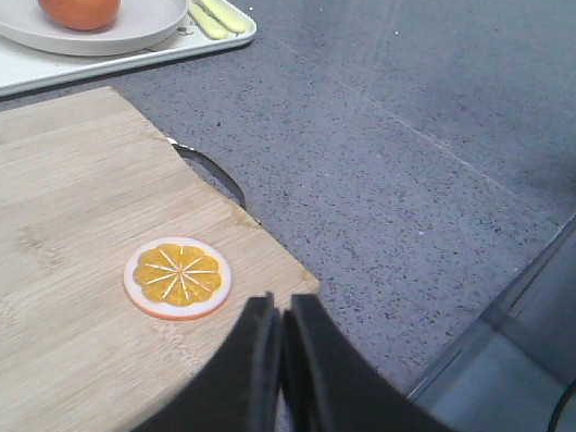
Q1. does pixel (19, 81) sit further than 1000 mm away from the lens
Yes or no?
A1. No.

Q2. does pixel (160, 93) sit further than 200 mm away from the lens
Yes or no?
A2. Yes.

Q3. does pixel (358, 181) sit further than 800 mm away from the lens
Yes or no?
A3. No.

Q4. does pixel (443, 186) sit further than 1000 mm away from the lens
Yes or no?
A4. No.

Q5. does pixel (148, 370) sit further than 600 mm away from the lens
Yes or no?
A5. No.

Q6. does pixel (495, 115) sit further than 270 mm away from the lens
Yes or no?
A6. Yes.

